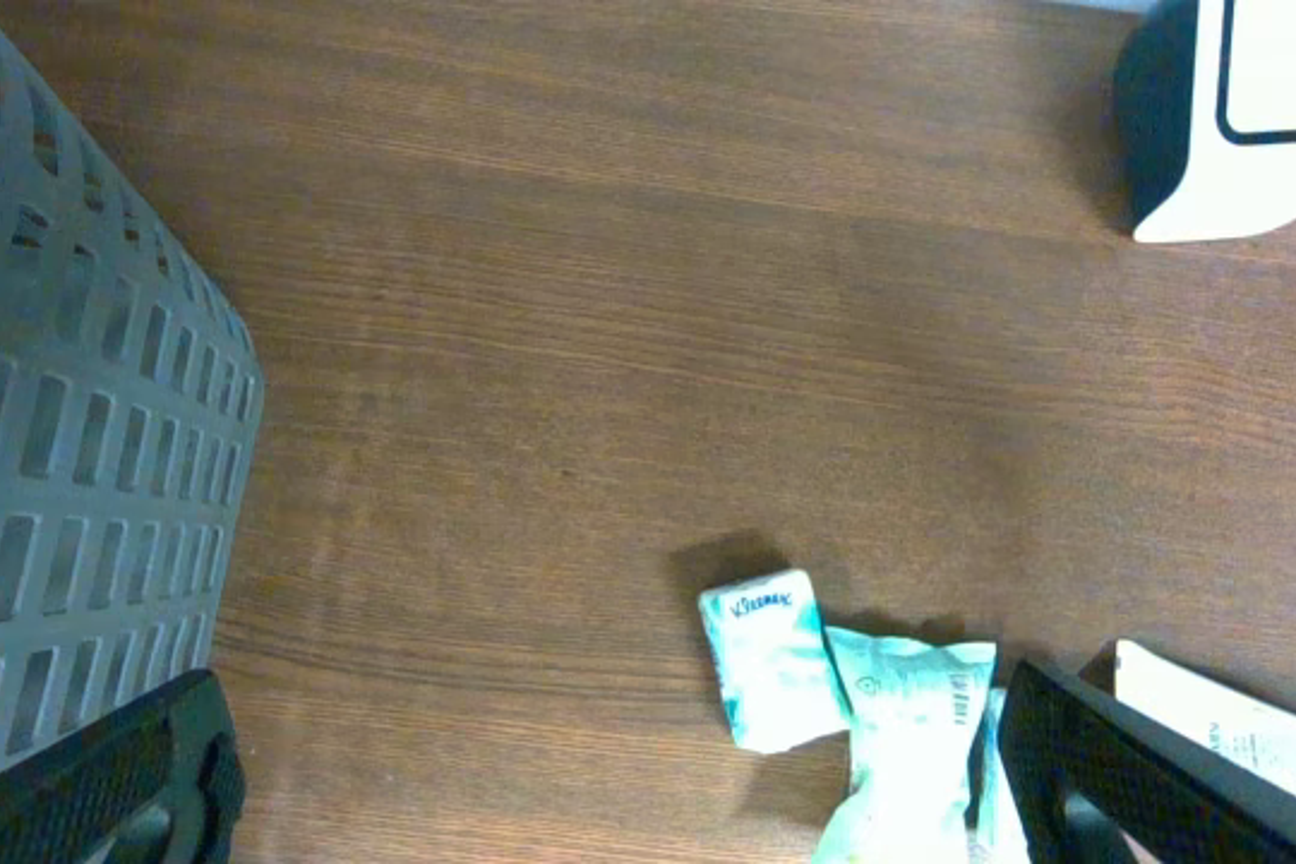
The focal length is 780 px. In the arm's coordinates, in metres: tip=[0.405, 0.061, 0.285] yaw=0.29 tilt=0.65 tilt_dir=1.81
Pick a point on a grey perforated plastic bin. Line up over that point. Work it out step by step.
Grey perforated plastic bin: pixel (56, 375)
Going straight down, the gripper lands at: (594, 616)
Error right in the image ≈ -0.151 m
Error up in the image ≈ 0.070 m
Image right, in the arm's axes = (cos(yaw), sin(yaw)) = (cos(0.29), sin(0.29)) = (0.958, 0.286)
Image up, in the arm's axes = (-sin(yaw), cos(yaw)) = (-0.286, 0.958)
Move = error right × image right + error up × image up = -0.151 × (0.958, 0.286) + 0.070 × (-0.286, 0.958) = (-0.165, 0.024) m
Goal = tip + move = (0.405, 0.061) + (-0.165, 0.024) = (0.240, 0.085) m
Length of the move = √((-0.165)² + 0.024²) = 0.167 m
Lined up before moving (within 0.02 m)? 0.167 ≥ 0.02, so no
